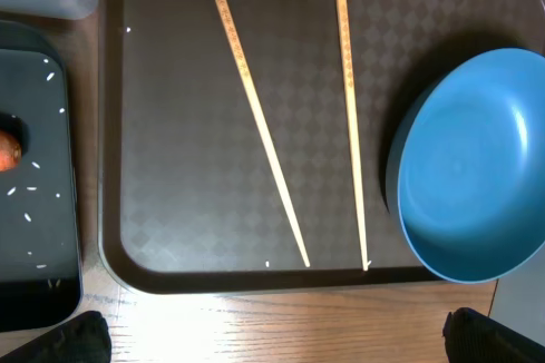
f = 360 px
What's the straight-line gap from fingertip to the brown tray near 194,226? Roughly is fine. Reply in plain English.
Distance is 20 cm.
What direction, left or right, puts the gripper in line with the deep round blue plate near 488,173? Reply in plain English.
Right!
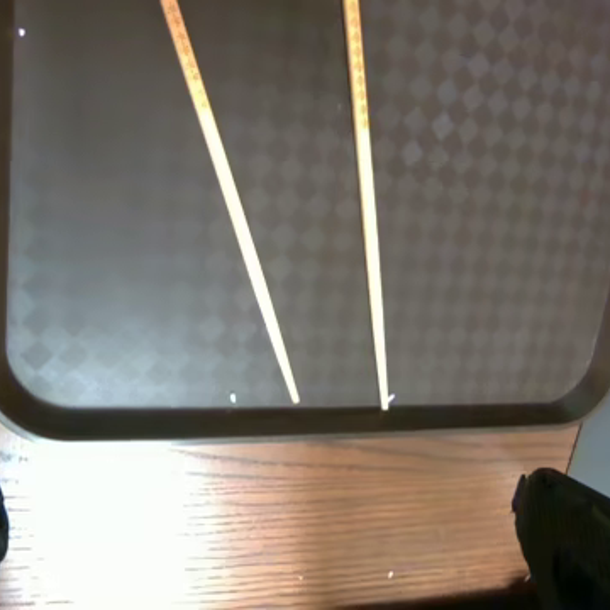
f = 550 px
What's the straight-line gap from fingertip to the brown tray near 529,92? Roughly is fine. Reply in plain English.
Distance is 33 cm.
